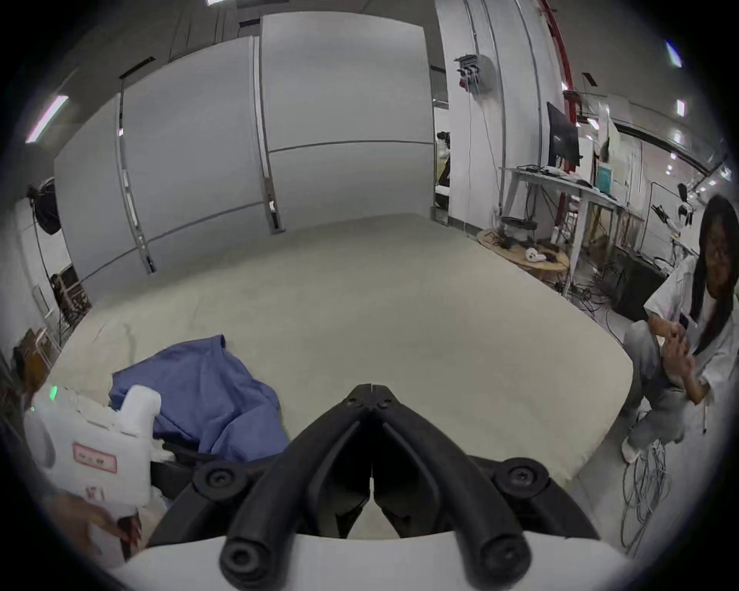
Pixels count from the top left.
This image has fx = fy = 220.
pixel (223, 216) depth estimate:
113.8 cm.
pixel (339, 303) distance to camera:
47.2 cm.
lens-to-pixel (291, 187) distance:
120.4 cm.
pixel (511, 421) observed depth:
22.9 cm.
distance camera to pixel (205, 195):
102.2 cm.
